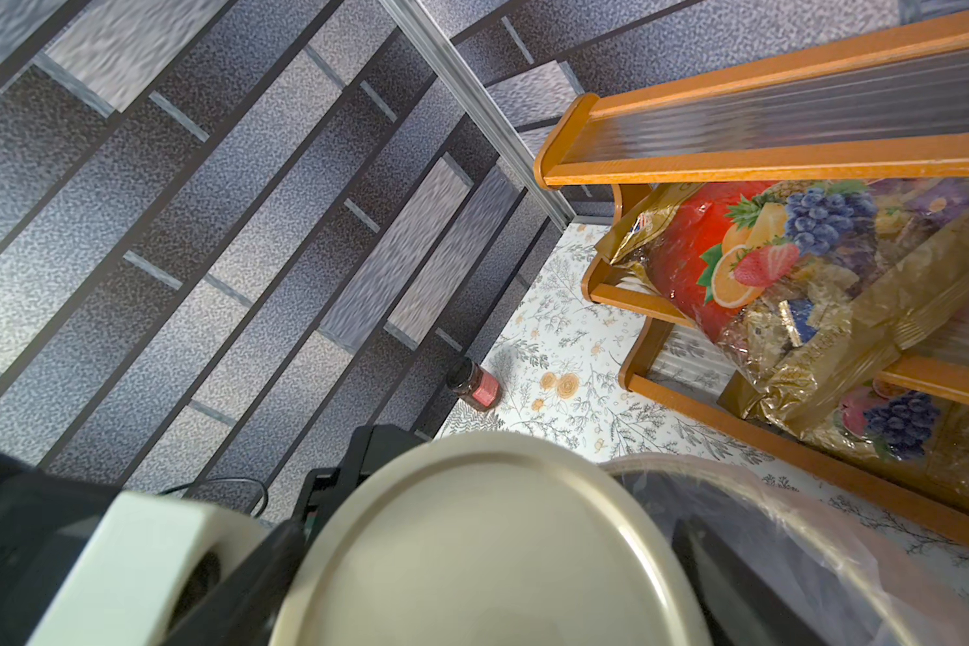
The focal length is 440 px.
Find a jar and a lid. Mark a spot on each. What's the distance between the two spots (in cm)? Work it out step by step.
Jar: at (476, 386), depth ≈ 70.4 cm
Lid: at (489, 563), depth ≈ 8.2 cm
Offset across the image ≈ 9.3 cm
Depth offset = 70.4 − 8.2 = 62.2 cm
Total distance = √(offset across the image² + depth offset²) = √(9.3² + 62.2²) = 62.9 cm
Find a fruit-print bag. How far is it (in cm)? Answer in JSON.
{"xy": [815, 272], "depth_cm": 30.4}
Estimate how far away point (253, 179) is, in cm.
61.2
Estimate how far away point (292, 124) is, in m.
0.627
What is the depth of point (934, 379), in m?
0.267
